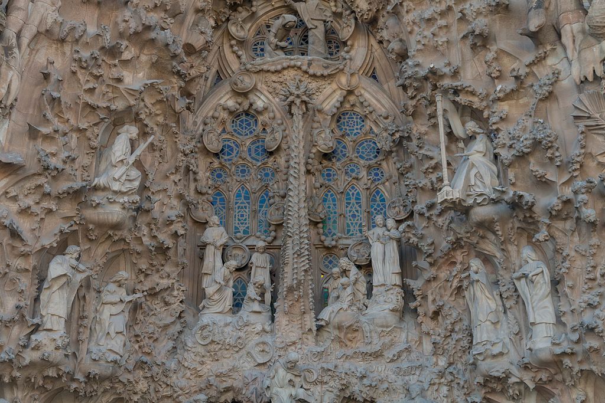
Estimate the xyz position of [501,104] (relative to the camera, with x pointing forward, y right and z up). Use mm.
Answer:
(11500, 2544, 1240)

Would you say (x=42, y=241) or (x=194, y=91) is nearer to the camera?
(x=42, y=241)

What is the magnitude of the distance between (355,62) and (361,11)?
0.77 m

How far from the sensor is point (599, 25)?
34.8 ft

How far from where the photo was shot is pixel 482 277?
1132 cm

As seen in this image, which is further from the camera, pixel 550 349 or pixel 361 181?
pixel 361 181

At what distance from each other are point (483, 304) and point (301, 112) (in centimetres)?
390

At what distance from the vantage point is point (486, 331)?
36.5 feet

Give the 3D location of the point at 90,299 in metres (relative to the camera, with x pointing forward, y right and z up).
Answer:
(11.41, -2.69, -1.24)

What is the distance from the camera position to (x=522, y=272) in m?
10.9

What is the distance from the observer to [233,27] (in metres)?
14.0

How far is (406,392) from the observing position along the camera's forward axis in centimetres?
1157

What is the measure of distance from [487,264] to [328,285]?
2.24 metres

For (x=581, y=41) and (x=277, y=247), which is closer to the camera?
(x=581, y=41)

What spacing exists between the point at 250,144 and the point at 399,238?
2818 mm

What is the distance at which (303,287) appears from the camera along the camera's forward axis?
11961 mm

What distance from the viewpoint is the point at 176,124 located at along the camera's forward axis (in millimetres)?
12625

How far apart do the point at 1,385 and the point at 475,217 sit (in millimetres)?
6019

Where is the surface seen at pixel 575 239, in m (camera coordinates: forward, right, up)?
(10.63, 3.23, -0.45)

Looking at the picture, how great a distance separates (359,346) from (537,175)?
3202mm

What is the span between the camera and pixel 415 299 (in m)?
12.2
